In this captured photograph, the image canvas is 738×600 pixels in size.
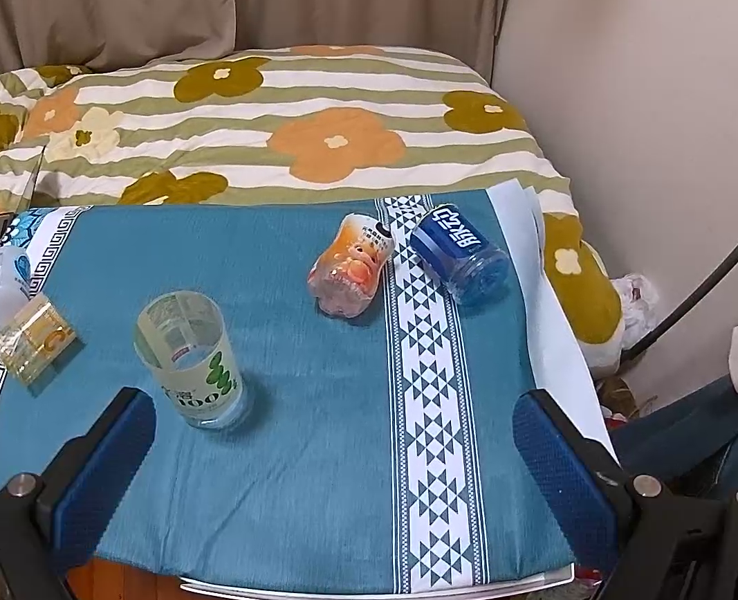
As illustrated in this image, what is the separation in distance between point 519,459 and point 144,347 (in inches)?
11.82

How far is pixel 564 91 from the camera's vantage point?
37.56 inches

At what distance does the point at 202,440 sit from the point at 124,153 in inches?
32.98

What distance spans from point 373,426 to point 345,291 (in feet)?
0.38

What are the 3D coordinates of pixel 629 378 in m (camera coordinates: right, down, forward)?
(0.603, 0.188, 0.837)

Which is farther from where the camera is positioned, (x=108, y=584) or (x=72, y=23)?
(x=72, y=23)

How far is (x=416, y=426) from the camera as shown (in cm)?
33.9

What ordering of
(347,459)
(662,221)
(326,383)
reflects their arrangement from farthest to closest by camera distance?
(662,221), (326,383), (347,459)

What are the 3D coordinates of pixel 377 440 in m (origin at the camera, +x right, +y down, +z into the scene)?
(0.008, 0.113, 0.330)

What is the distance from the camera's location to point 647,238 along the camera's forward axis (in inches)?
29.59

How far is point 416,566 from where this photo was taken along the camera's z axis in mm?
271

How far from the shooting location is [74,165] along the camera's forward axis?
816 millimetres

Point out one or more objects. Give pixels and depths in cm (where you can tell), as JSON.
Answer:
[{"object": "table", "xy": [330, 459], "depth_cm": 31.8}, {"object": "yellow clear cup", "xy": [32, 343]}]

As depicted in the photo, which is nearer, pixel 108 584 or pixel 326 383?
pixel 326 383

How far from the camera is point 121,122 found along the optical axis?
92.4 cm

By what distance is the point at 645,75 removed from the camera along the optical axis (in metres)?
0.65

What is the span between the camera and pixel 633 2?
606 millimetres

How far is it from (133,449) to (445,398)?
296 mm
